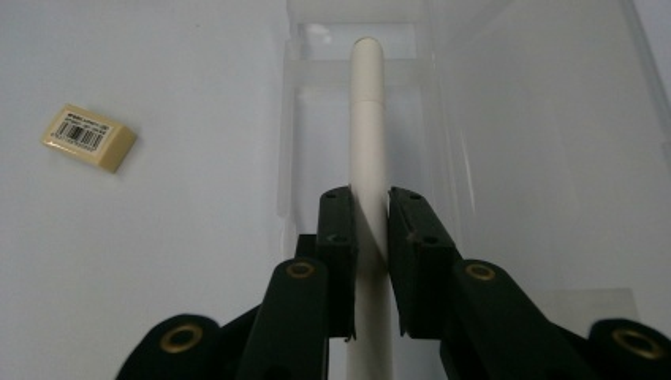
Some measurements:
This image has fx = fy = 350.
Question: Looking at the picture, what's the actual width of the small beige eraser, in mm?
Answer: roughly 22 mm

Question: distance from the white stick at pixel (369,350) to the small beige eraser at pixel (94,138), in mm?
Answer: roughly 155 mm

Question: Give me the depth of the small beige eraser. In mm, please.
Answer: roughly 159 mm

